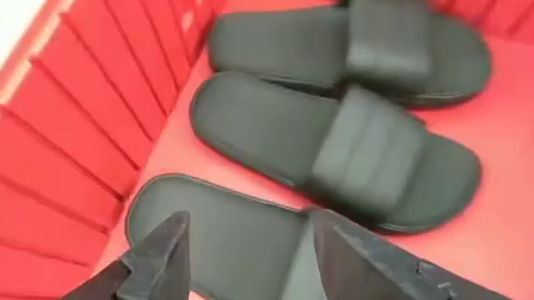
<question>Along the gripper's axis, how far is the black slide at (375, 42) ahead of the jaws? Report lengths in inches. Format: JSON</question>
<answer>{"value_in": 9.4}</answer>
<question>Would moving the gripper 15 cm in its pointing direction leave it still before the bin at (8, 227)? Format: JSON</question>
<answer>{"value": false}</answer>
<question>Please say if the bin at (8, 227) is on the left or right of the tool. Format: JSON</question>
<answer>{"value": "left"}</answer>
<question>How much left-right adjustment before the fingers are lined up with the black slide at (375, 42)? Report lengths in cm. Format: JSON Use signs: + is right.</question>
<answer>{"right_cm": 12.1}</answer>
